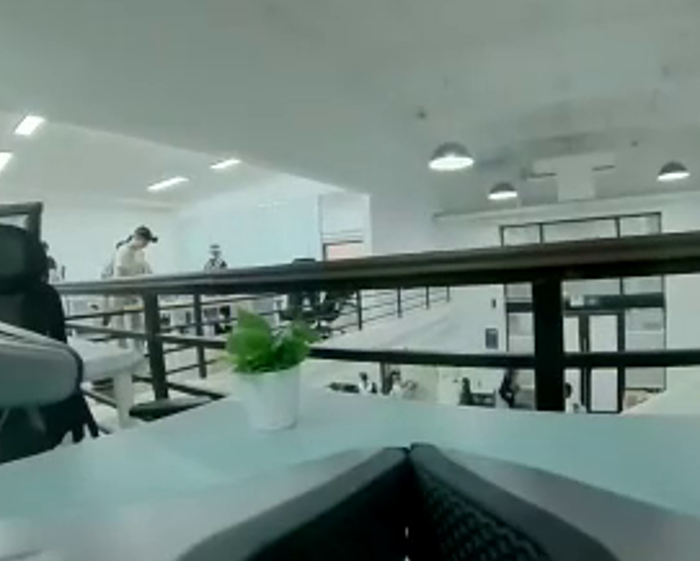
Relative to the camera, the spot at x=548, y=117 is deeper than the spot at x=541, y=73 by 1.02 m.
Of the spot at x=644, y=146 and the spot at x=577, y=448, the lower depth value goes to the spot at x=577, y=448.
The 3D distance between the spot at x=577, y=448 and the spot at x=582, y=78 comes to 5.23 m.
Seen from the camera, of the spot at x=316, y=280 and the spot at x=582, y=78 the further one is the spot at x=582, y=78.
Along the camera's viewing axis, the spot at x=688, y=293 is 4.65 m out.
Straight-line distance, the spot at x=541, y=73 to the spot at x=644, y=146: 2.18 m.
